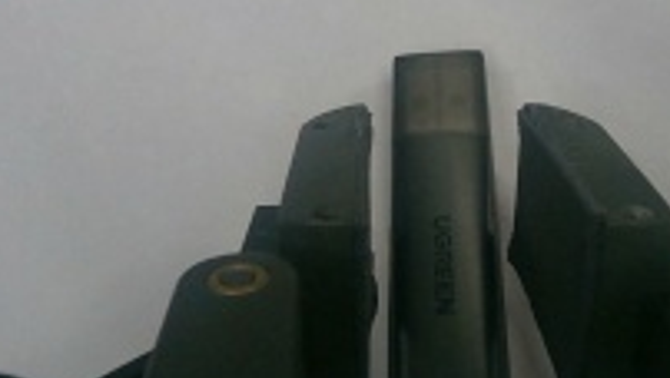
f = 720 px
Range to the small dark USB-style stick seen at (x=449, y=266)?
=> 9.7 cm
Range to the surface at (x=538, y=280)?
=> 9.1 cm
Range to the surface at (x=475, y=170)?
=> 10.5 cm
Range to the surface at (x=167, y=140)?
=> 13.6 cm
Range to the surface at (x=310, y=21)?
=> 13.7 cm
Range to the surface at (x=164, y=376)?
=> 6.2 cm
